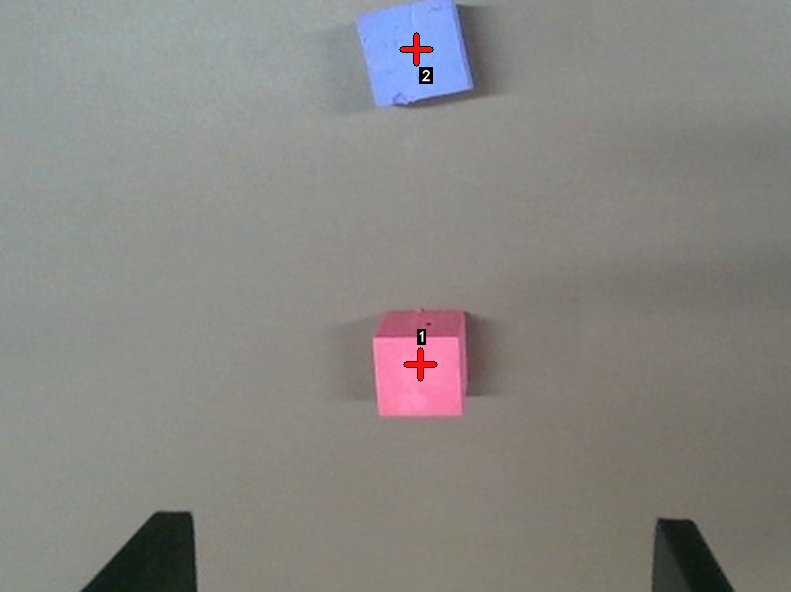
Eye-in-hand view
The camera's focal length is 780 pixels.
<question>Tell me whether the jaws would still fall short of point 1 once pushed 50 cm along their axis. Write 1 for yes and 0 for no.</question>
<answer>0</answer>
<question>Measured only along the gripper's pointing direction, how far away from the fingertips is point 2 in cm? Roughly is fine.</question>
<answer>34 cm.</answer>
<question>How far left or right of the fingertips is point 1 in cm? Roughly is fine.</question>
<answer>Left 3 cm.</answer>
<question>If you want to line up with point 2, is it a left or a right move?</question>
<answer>Left.</answer>
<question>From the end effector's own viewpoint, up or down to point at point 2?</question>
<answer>Up.</answer>
